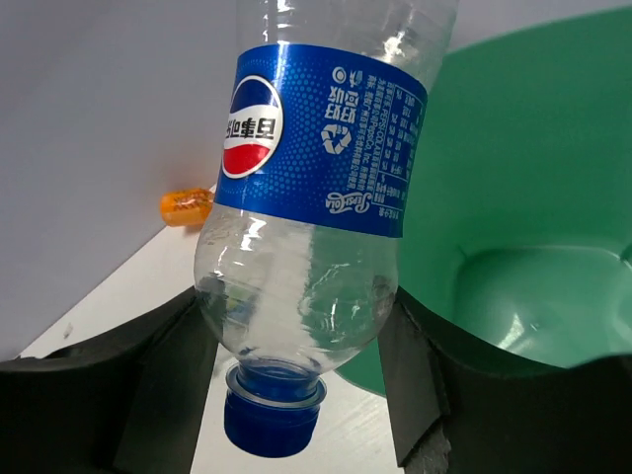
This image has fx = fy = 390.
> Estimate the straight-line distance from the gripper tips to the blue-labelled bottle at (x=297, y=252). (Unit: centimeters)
~5.0 cm.
